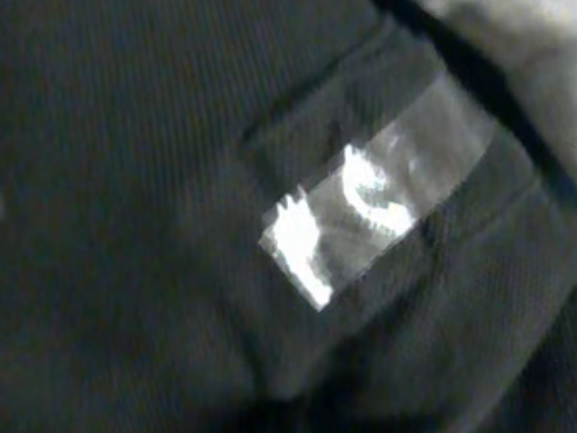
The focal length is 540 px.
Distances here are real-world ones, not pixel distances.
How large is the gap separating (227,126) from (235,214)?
16mm

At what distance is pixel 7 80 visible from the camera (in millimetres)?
103

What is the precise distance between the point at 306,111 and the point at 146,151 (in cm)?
3.0

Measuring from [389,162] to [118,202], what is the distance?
0.167ft

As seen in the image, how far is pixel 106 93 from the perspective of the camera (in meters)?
0.100

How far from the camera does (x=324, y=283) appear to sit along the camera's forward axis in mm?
96

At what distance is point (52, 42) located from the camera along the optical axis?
0.101m

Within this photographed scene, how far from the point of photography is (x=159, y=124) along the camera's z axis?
3.87 inches

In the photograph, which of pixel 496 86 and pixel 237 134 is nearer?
pixel 237 134

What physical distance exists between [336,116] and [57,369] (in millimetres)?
75

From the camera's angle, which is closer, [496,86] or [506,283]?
[506,283]

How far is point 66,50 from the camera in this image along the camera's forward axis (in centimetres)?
10.1

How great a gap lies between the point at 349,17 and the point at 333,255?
44 millimetres

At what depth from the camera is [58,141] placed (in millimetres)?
103

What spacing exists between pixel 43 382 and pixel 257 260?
2.07 inches

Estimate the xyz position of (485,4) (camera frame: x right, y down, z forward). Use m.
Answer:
(0.037, -0.039, 0.101)

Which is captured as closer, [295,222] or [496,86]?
[295,222]

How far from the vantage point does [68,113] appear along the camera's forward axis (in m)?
0.102

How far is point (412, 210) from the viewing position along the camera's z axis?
9.5 centimetres

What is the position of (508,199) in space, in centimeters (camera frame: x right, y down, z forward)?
(4.1, -0.3, 9.9)

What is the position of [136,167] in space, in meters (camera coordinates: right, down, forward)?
(-0.028, -0.009, 0.100)
